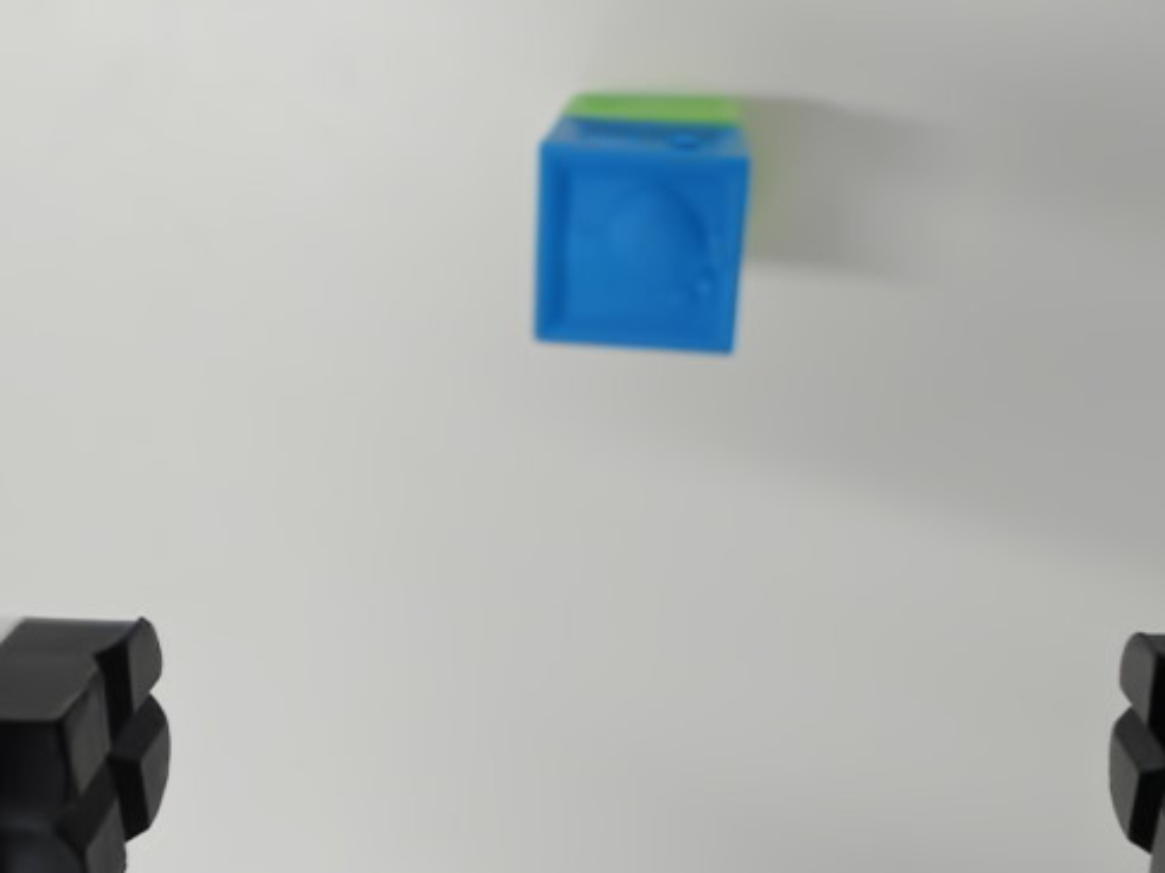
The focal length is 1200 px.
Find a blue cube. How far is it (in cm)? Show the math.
Location: (643, 193)
Opposite edges: (541, 220), (743, 226)
Apparent size = sqrt((743 - 541)^2 + (226 - 220)^2) = 202 px
Physical size: about 5.2 cm
Depth = focal length * physical size / apparent size = 1200 * 5.2 / 202 = 30.9 cm
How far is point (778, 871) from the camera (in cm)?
48.9
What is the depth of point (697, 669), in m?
0.464
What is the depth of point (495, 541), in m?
0.449
